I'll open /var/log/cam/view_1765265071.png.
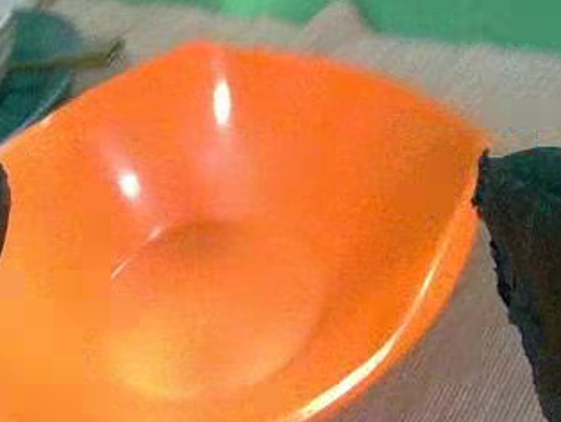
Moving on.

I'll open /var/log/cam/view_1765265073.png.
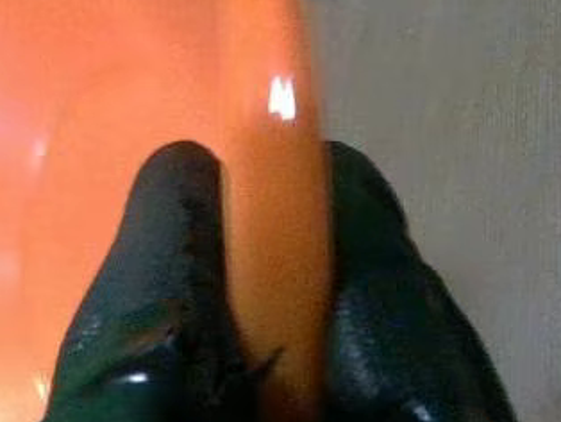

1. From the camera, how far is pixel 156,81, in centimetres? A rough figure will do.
15cm
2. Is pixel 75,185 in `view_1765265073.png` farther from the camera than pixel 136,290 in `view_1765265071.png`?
No
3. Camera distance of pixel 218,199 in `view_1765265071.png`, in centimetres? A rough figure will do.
30cm
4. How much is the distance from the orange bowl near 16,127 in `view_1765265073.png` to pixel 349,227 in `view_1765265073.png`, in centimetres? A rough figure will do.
14cm
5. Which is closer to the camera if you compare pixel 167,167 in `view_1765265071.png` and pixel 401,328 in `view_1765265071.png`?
Pixel 401,328 in `view_1765265071.png`
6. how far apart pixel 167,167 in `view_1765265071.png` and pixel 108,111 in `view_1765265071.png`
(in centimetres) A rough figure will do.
4cm
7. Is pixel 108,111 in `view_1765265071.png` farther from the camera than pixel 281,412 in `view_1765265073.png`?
Yes
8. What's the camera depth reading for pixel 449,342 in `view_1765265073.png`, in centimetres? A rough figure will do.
6cm
